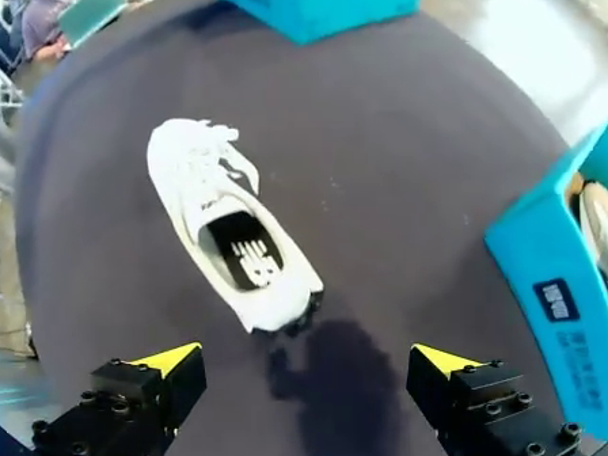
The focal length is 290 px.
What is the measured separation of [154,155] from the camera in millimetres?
287

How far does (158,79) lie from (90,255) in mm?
322

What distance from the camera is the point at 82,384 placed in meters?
0.266

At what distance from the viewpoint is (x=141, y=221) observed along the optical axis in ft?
1.088

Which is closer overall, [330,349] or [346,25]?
[330,349]

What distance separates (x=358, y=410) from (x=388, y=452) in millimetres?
69

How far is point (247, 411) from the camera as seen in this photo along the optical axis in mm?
259

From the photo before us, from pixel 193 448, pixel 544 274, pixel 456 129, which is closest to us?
pixel 544 274

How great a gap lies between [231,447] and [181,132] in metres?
0.365

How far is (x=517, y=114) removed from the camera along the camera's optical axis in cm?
36.5

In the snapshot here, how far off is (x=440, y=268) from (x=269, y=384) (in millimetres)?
229

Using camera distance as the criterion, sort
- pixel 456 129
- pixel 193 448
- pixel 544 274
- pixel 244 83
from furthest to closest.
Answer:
pixel 244 83, pixel 456 129, pixel 193 448, pixel 544 274

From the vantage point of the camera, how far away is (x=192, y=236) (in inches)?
8.63

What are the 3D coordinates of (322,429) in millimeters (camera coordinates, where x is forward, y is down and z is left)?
(250, 215, -19)

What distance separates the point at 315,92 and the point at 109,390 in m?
0.407

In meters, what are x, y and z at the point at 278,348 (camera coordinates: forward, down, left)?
(0.280, 0.126, 0.027)

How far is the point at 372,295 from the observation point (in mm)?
292

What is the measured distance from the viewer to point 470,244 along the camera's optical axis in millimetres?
303

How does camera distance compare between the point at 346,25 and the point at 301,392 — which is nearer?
the point at 301,392

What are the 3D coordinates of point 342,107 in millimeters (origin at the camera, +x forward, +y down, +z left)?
(368, -166, -53)

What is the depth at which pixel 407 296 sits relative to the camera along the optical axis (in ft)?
0.950

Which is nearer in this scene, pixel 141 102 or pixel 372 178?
pixel 372 178

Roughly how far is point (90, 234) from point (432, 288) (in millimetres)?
460
